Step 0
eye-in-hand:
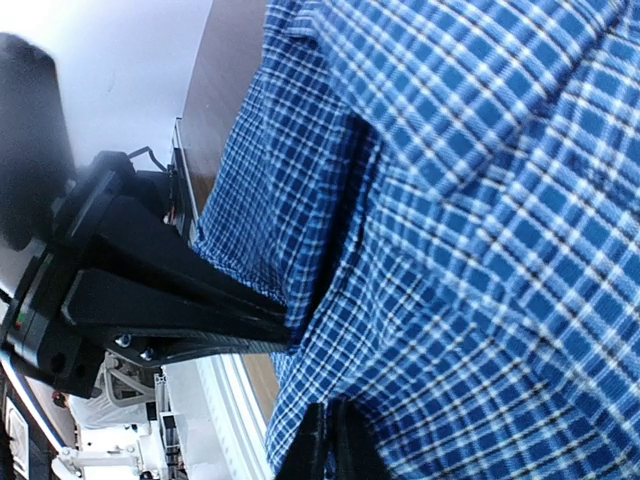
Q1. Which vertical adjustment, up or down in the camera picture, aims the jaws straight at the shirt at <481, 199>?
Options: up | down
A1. up

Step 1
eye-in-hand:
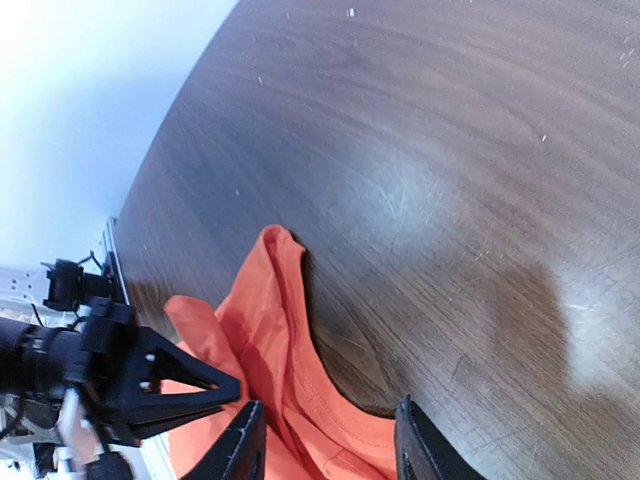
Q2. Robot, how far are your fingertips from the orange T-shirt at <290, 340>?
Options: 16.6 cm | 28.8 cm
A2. 16.6 cm

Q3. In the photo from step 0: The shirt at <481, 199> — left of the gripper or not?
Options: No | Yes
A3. No

